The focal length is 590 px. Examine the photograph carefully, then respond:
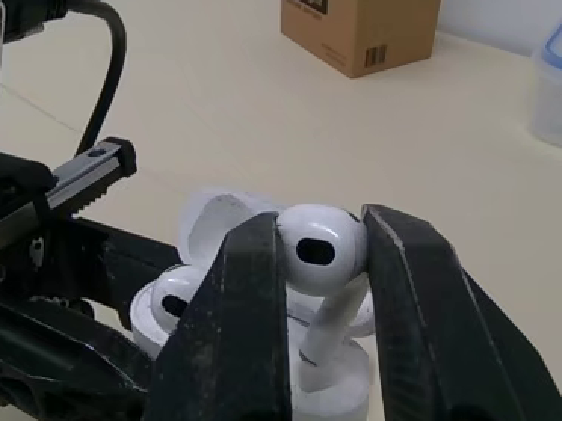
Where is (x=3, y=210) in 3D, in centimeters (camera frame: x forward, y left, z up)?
(15.2, 7.2, 0.0)

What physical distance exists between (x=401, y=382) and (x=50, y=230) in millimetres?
126

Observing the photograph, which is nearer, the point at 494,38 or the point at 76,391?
the point at 76,391

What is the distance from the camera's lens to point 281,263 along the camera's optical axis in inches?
3.20

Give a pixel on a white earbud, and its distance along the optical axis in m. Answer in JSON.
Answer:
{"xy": [318, 236], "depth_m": 0.095}

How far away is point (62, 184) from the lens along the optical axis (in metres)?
0.177

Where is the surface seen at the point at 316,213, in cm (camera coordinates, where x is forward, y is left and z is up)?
(9.5, -0.6, 0.0)

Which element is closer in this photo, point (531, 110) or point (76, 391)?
point (76, 391)

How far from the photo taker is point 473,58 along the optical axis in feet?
1.970

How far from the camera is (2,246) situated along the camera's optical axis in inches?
6.05

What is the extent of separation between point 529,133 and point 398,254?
1.490 feet

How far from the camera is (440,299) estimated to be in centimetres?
7.1

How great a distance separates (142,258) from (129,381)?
4.6 centimetres

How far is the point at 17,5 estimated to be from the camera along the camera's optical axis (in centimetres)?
16.6

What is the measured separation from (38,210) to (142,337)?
60 millimetres

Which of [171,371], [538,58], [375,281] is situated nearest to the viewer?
[171,371]

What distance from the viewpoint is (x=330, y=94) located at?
0.542m

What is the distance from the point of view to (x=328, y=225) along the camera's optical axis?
3.72 inches
